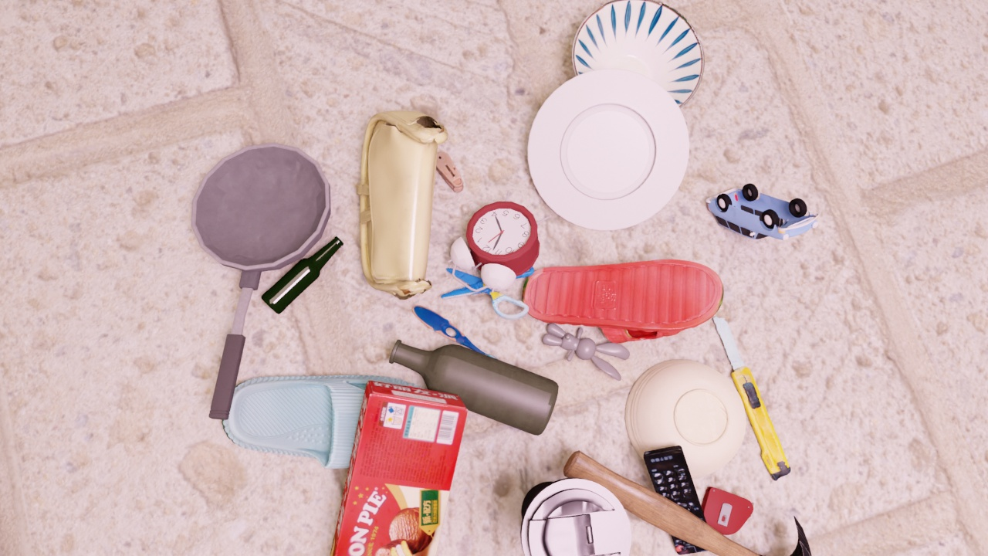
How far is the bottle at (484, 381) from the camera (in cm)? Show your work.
Edges: (391, 350), (552, 410)
True size across the line of sight ≈ 21.2 cm
Size in the image = sqrt((552 - 391)^2 + (410 - 350)^2) = 172 px
Focal length ≈ 710 px
Distance = focal length * true size / size in the image = 710 * 21.2 / 172 = 87.5 cm
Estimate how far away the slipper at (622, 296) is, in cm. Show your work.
Edges: (522, 300), (723, 288)
True size across the line of sight ≈ 25.6 cm
Size in the image = sqrt((723 - 522)^2 + (300 - 288)^2) = 201 px
Distance = focal length * true size / size in the image = 710 * 25.6 / 201 = 90.4 cm
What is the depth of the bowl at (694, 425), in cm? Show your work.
Edges: (624, 418), (747, 418)
True size across the line of sight ≈ 15.1 cm
Size in the image = 747 - 624 = 123 px
Distance = focal length * true size / size in the image = 710 * 15.1 / 123 = 87.2 cm
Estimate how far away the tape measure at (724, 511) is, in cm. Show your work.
Edges: (703, 496), (751, 514)
True size across the line of sight ≈ 6.3 cm
Size in the image = sqrt((751 - 703)^2 + (514 - 496)^2) = 51 px
Distance = focal length * true size / size in the image = 710 * 6.3 / 51 = 87.7 cm
